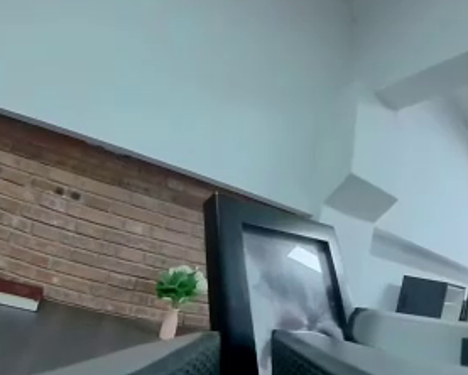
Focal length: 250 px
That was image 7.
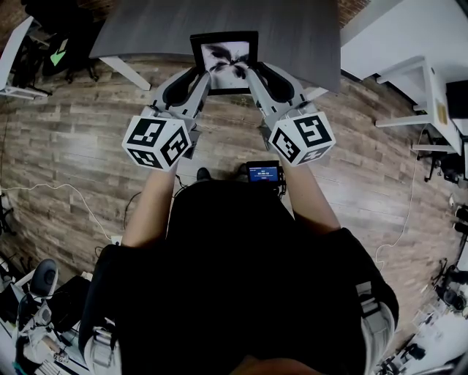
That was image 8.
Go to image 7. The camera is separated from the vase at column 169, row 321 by 876 mm.
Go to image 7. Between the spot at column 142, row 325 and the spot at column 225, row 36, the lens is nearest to the spot at column 142, row 325.
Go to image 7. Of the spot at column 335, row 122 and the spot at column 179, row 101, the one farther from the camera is the spot at column 335, row 122.
